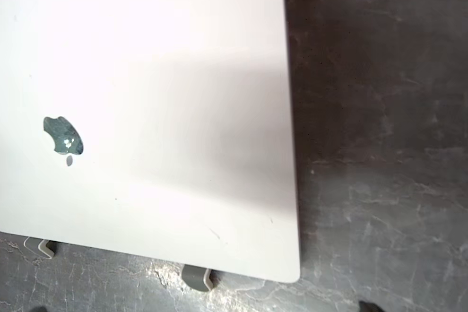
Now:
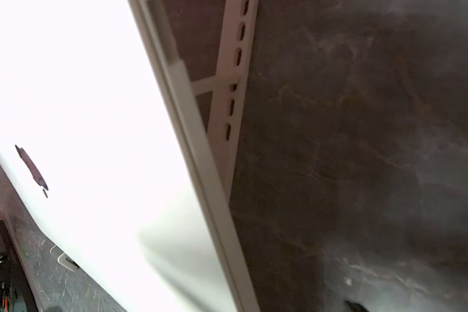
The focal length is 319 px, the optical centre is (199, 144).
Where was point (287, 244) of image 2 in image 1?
hidden
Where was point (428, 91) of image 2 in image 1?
[343, 58]
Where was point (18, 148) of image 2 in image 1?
[49, 119]
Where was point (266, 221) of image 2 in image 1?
hidden
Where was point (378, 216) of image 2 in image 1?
[327, 129]
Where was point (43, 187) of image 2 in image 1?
[72, 154]
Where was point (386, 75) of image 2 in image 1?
[321, 51]
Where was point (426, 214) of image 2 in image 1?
[351, 121]
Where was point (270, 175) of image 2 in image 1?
hidden
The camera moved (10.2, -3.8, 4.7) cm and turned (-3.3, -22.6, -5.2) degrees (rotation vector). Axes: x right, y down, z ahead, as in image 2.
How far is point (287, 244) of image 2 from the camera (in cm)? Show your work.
Same point in image 1: hidden, so can't triangulate
Estimated depth ≈ 15.9 cm
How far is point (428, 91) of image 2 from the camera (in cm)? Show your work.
Same point in image 1: (343, 58)
Lens distortion: small, but non-square pixels can throw off triangulation
Estimated depth ≈ 12.2 cm
